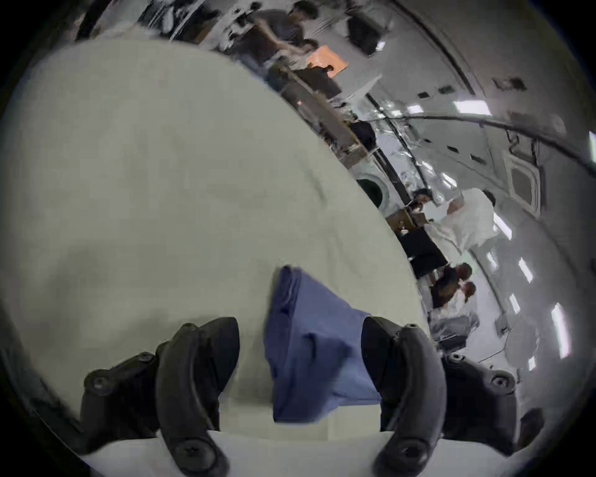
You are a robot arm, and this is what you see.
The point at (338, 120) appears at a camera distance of 1.12 m.
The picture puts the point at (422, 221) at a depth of 1.80 m.
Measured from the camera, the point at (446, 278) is 1.42 m away.
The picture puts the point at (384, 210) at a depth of 1.50 m.
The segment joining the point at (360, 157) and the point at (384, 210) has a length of 0.54 m.
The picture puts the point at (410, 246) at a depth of 1.35 m.
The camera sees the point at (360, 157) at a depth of 1.28 m.
